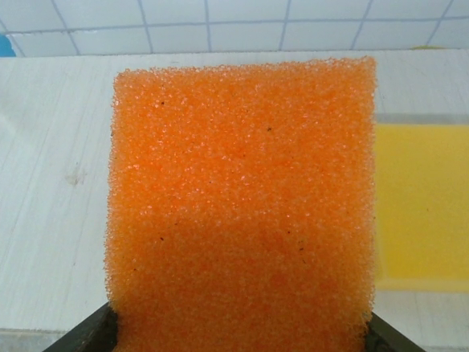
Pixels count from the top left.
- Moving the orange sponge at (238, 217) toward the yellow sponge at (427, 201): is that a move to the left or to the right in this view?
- right
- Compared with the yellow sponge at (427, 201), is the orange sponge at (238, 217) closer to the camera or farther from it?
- closer
